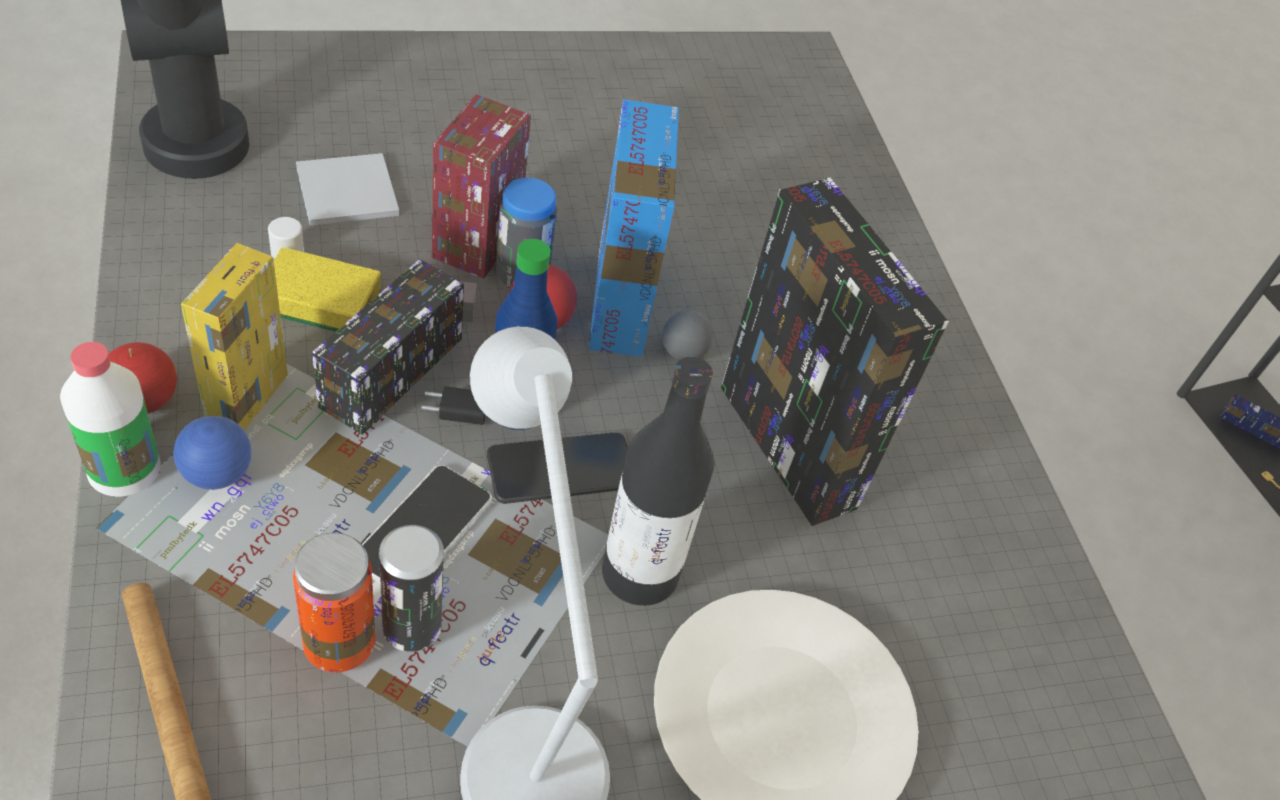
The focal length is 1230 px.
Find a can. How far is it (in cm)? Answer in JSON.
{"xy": [411, 587], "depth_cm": 101.9}
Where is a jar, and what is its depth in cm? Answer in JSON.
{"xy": [523, 222], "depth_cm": 133.2}
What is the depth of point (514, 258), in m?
1.371
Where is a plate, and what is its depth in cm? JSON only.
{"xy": [784, 703], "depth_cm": 112.5}
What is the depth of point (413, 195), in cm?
148.9
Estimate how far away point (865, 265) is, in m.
1.089
